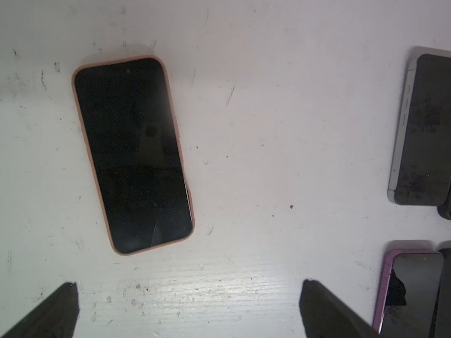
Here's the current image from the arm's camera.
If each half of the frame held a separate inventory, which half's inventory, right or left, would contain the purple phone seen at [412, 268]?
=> right
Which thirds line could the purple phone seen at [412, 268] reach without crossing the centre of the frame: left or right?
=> right
